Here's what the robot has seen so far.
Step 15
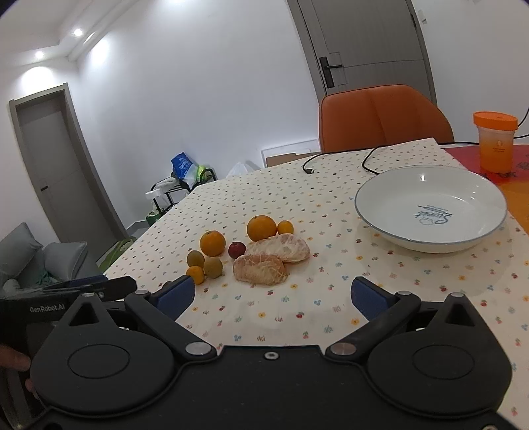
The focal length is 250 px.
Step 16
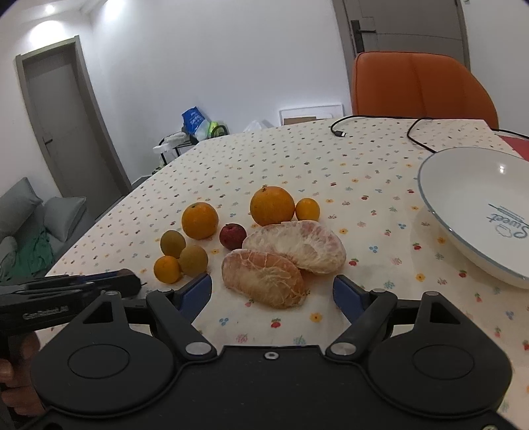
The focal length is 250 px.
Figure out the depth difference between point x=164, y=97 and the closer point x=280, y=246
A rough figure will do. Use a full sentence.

The difference in camera distance, point x=164, y=97 minus point x=280, y=246, is 1.7 meters.

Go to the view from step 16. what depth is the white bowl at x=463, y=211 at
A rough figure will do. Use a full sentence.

From the look of it, the white bowl at x=463, y=211 is 0.2 meters from the camera.

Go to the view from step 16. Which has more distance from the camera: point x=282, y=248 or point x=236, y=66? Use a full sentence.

Of point x=236, y=66 and point x=282, y=248, the one farther from the camera is point x=236, y=66.

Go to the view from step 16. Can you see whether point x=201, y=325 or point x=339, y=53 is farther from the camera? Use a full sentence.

Comparing point x=201, y=325 with point x=339, y=53, the object at greater depth is point x=339, y=53.

